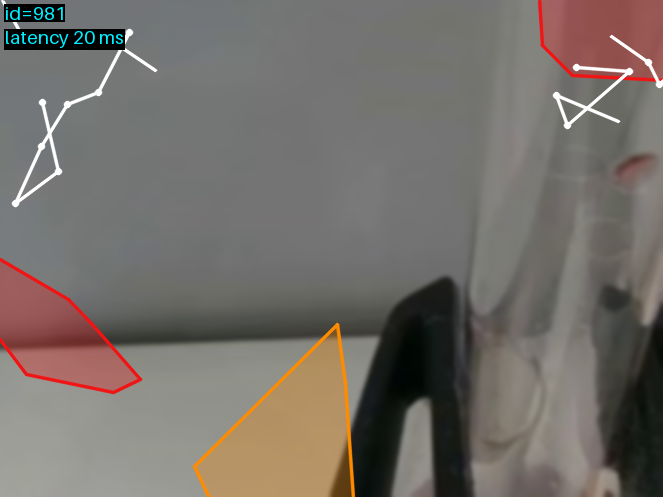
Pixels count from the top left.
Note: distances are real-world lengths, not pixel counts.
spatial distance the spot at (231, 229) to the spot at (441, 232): 70 mm.
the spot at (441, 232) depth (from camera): 335 mm.
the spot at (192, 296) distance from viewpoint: 340 mm.
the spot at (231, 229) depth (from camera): 318 mm.
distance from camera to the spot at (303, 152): 296 mm.
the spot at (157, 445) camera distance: 327 mm.
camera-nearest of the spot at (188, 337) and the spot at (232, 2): The spot at (232, 2).
